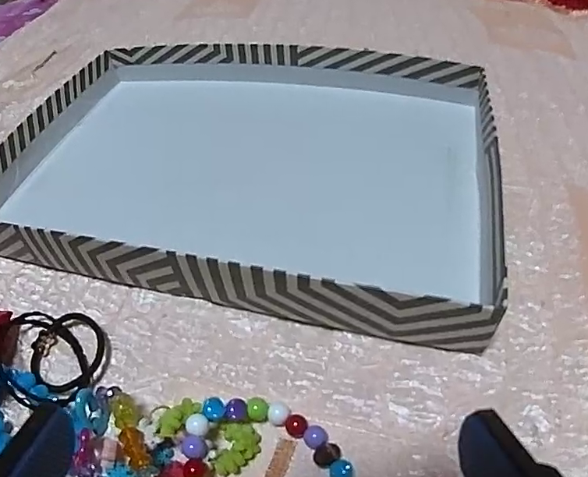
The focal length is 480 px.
the point at (391, 150) depth (from camera) ... 31.2 cm.
estimated depth of the point at (137, 270) ... 22.7 cm.
line length the point at (391, 150) to the point at (31, 153) ... 26.9 cm.
depth order the point at (494, 222) vs the point at (31, 153) - farther ... The point at (31, 153).
nearest pick (the point at (180, 303), the point at (473, 51)) ... The point at (180, 303).
